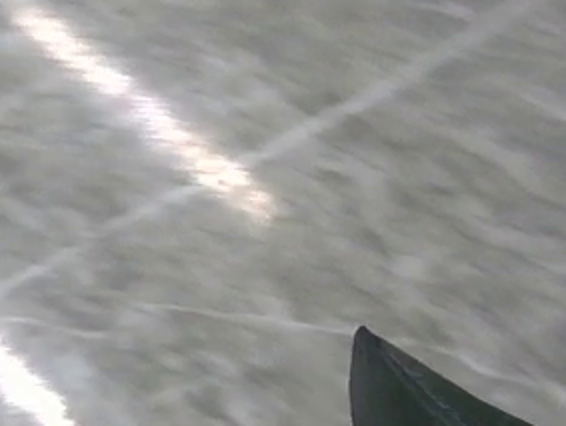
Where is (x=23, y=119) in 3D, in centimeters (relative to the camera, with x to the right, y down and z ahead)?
(-11.4, -4.2, 33.7)

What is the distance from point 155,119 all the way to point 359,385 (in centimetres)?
21.3

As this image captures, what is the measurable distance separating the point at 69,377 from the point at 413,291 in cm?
14.1

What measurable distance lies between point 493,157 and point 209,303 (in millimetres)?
124

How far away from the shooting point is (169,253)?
1.051 ft

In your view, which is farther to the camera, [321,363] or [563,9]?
[563,9]

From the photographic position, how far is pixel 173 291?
31.7 centimetres

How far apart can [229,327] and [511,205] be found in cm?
11.8

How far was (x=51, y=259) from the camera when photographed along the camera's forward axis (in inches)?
12.70

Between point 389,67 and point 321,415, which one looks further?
point 389,67

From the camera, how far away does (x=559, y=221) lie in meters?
0.313

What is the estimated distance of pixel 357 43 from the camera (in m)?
0.334

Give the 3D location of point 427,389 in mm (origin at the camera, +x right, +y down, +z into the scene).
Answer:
(20, 25, 113)

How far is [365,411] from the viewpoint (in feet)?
0.458

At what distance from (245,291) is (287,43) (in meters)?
0.105

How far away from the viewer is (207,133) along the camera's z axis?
1.083 ft

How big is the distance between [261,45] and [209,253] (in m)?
0.091

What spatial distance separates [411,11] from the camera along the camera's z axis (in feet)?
1.099

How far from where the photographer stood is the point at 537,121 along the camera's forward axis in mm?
322

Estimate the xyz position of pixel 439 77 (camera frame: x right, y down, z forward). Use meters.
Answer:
(0.061, -0.054, 0.328)
